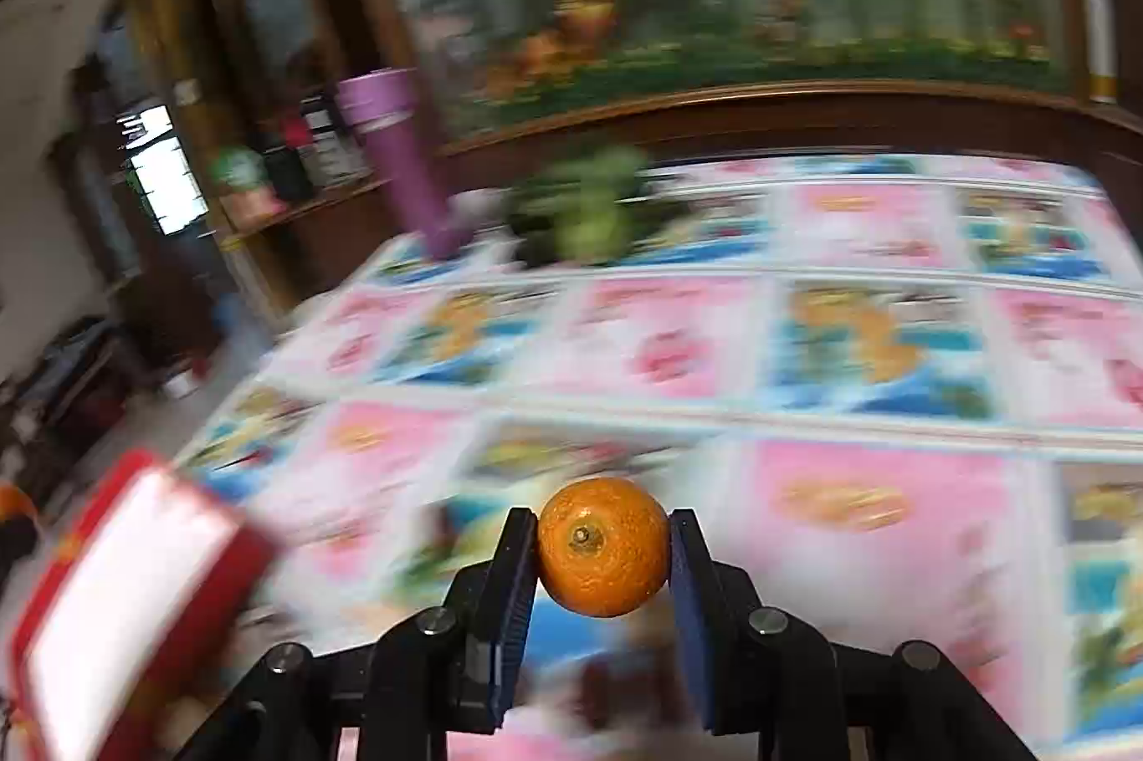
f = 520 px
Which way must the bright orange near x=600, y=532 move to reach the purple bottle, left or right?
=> left
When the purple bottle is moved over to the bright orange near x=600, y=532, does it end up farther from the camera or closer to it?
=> closer
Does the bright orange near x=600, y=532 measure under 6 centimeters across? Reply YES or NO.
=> YES
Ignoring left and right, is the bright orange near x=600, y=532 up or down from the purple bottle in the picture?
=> down
